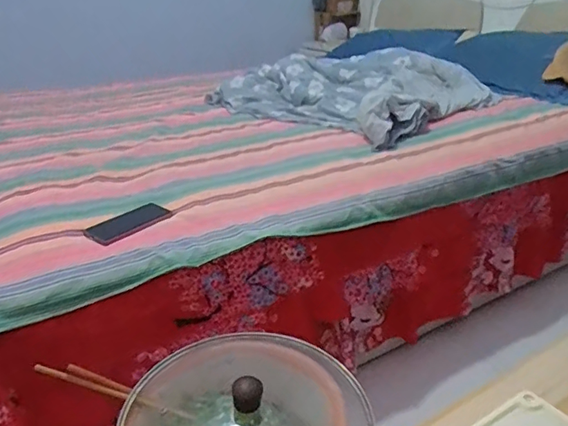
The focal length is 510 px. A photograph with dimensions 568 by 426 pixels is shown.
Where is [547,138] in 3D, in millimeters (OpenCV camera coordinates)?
(741, -210, 1427)

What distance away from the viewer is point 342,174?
1245 mm

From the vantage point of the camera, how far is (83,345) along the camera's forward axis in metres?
0.856

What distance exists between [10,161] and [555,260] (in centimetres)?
160.8

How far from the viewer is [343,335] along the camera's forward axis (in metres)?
1.145

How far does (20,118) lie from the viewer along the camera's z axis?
1831mm

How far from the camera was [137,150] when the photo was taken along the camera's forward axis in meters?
1.420

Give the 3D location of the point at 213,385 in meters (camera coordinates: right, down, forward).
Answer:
(-0.106, 0.260, 0.761)

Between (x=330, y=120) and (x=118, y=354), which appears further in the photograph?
(x=330, y=120)

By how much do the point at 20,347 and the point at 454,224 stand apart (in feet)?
3.241

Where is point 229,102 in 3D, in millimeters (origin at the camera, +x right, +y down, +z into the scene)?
(-192, -390, 1790)

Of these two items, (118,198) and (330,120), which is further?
(330,120)

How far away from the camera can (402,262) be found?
1.223 m

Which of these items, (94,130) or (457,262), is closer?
(457,262)

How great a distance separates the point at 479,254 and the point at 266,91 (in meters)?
0.920

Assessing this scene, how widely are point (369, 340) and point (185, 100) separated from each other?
3.779ft

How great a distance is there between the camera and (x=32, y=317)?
81.5 centimetres

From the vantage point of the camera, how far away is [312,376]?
734mm

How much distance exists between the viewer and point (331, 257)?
3.592 feet

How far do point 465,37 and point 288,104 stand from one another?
1.214 m

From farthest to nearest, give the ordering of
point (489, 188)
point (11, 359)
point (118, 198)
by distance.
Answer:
point (489, 188) → point (118, 198) → point (11, 359)

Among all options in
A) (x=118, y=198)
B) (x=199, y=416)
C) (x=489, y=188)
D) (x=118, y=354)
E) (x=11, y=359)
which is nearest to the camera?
(x=199, y=416)

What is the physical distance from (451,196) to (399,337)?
392 mm
